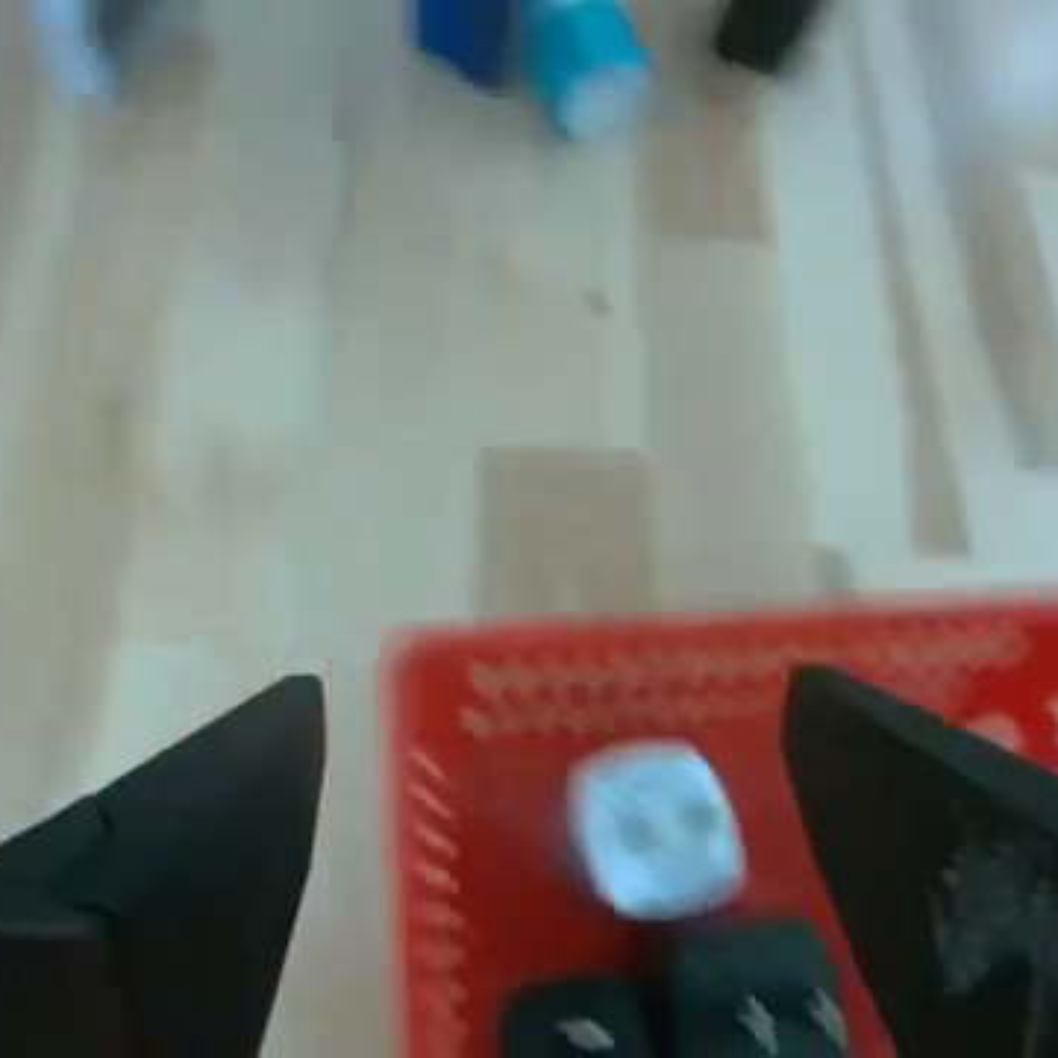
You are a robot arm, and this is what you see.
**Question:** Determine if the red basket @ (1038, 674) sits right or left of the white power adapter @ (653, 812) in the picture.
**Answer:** right

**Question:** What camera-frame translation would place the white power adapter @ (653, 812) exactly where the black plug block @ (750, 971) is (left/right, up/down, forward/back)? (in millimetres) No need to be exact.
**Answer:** right 15, down 25 and back 13

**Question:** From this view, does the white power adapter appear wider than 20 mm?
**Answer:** Yep.

